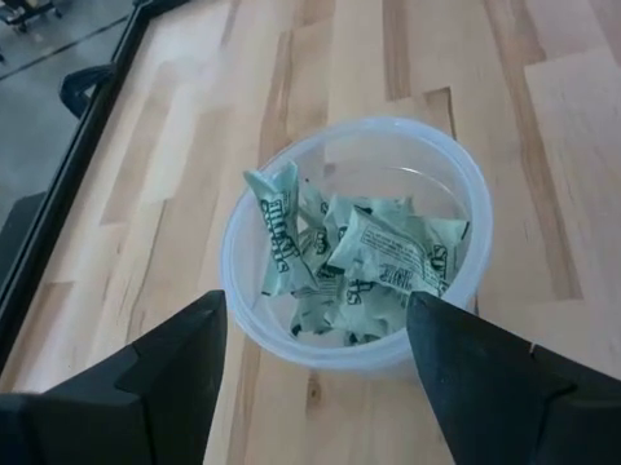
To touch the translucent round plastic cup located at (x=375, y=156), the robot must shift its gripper 1 inch right, 1 inch up and 3 inches forward.
